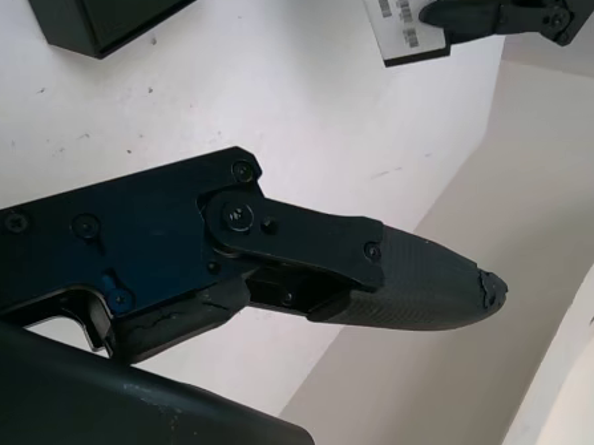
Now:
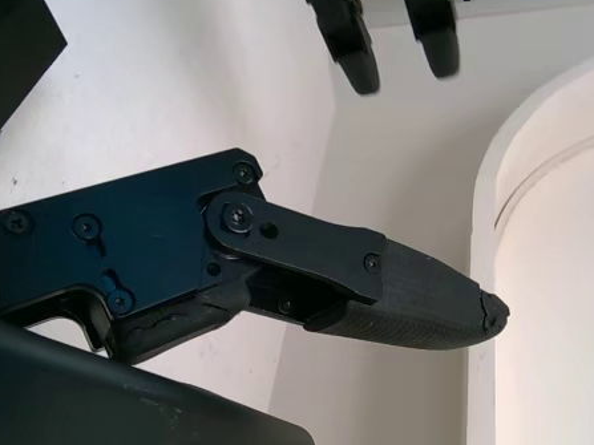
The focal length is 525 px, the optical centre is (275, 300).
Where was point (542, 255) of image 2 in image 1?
out of view
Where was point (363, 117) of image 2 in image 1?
[509, 151]
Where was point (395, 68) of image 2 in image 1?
[563, 119]
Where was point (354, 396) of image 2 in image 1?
[386, 416]
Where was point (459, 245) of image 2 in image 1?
[553, 316]
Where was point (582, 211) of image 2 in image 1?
out of view
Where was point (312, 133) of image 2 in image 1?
[448, 152]
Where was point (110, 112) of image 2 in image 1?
[258, 62]
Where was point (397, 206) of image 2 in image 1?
[507, 255]
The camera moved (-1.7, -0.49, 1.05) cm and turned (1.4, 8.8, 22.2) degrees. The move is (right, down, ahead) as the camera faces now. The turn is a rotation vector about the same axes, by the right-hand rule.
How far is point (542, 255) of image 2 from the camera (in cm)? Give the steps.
Match in image 1: out of view, so can't triangulate
Depth by eye ≈ 94.9 cm
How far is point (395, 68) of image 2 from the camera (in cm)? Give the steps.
Match in image 1: (563, 119)
Lens distortion: small
Without the rotation = (563, 119) rotated by (-1.4, -8.8, -22.2) degrees = (386, 69)
Disparity in x = 386 − 395 = -9 px, too small to triangulate
Depth by eye ≈ 131.7 cm
